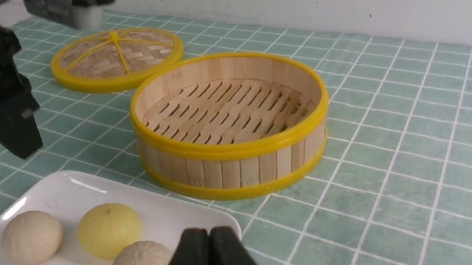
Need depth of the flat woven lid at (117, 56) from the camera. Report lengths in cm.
It's about 66.4 centimeters away.
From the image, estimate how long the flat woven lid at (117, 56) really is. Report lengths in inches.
Probably 7.8 inches.
